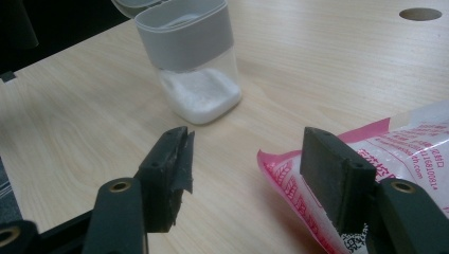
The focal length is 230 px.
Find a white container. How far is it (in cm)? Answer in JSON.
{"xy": [182, 25], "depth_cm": 17.5}
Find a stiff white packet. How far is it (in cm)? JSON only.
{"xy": [401, 143], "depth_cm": 13.2}
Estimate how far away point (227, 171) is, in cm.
20.0
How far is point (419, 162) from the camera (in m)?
0.121
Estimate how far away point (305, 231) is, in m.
0.154
